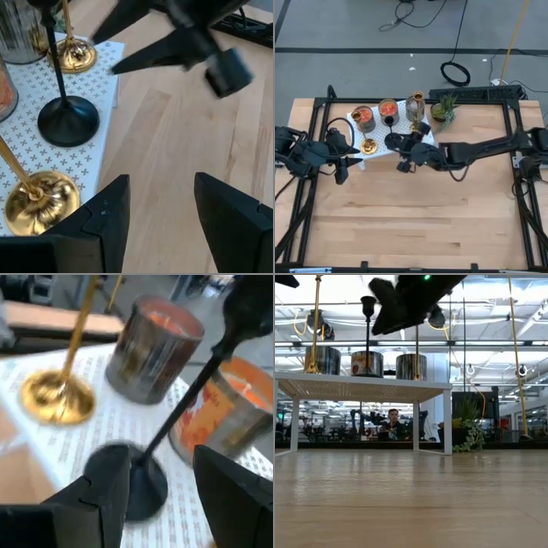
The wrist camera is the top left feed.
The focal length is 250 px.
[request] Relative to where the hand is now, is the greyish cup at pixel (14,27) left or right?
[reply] Pretty sure it's left.
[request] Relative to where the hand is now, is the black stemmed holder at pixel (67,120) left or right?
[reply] Pretty sure it's left.
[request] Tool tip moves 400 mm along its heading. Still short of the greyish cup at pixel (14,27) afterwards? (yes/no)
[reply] No.
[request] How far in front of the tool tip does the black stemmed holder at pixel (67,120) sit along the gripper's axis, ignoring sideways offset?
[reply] 15.3 cm.
